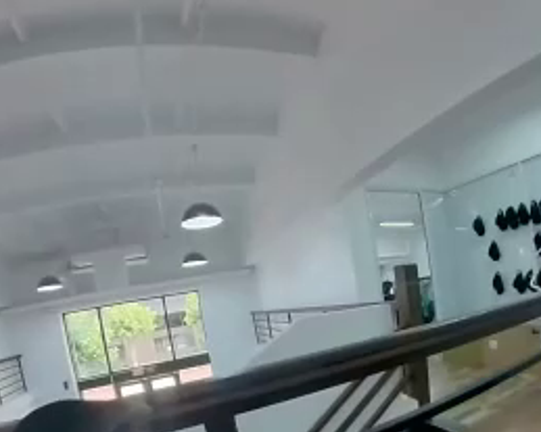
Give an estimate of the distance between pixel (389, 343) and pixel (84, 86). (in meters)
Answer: 3.94 m.
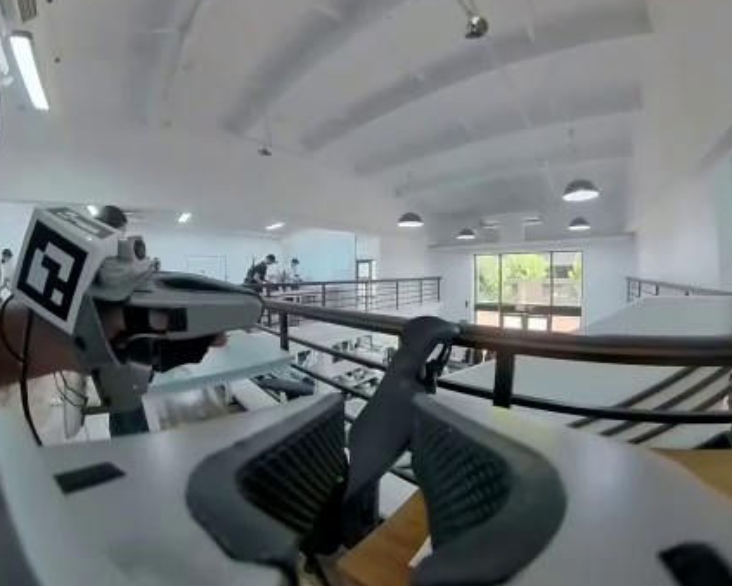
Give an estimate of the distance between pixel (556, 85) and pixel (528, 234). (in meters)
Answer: 3.63 m.
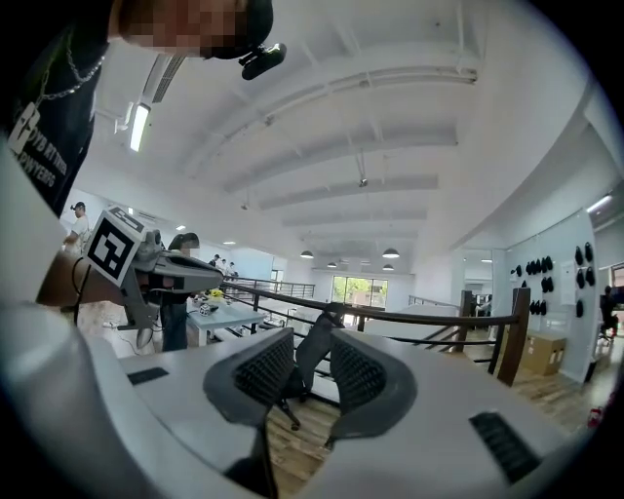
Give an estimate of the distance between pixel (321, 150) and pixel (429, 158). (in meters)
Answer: 2.16 m.
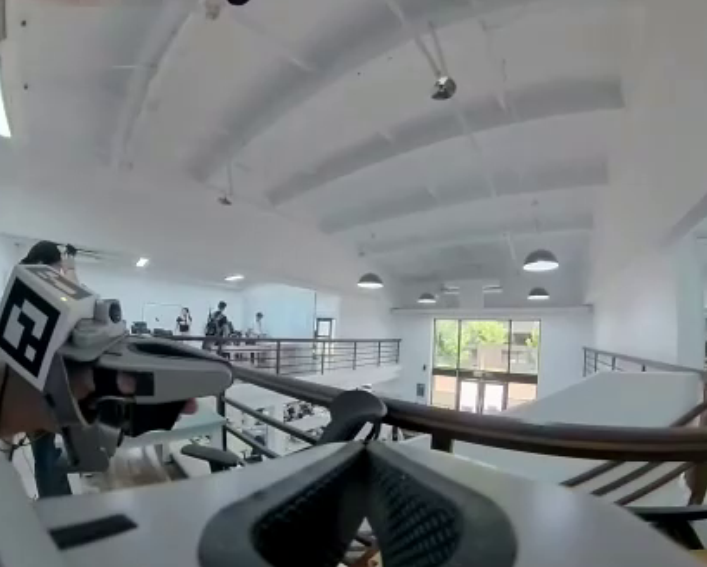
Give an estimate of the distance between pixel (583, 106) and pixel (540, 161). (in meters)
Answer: 1.16 m.
